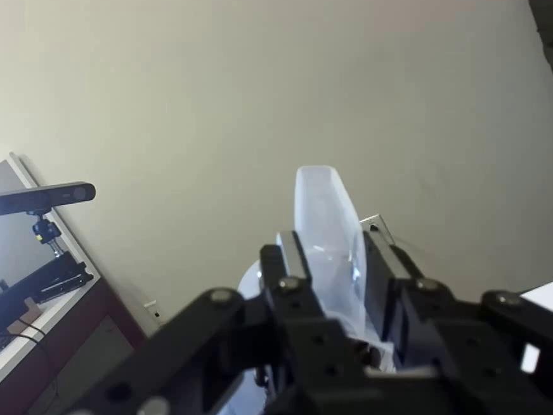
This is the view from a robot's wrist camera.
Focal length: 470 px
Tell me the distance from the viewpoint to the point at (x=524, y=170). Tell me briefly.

It's 1.50 m away.

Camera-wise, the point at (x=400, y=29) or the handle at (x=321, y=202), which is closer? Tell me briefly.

The handle at (x=321, y=202) is the nearer one.

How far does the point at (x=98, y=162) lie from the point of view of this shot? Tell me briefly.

Looks like 1.72 m.

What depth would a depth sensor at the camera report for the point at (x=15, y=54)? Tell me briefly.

I'd estimate 1.61 m.

